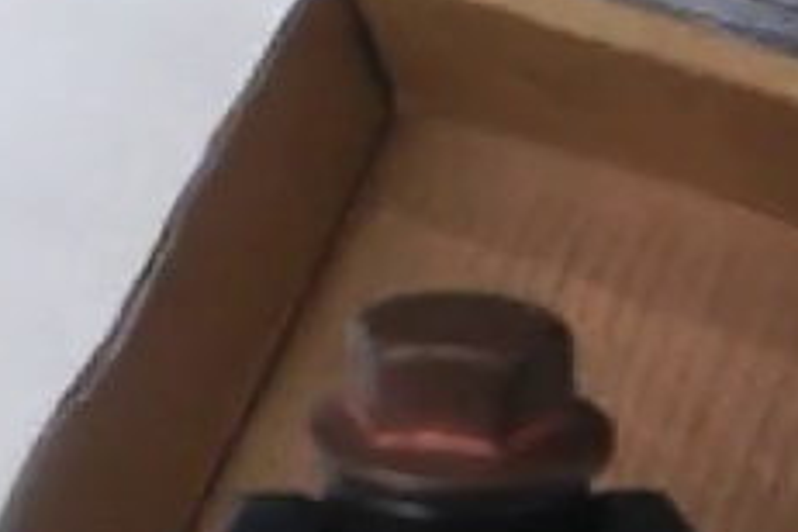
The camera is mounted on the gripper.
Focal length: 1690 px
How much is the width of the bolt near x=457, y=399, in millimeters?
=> 15 millimeters
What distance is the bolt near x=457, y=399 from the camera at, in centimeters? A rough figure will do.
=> 11 centimeters
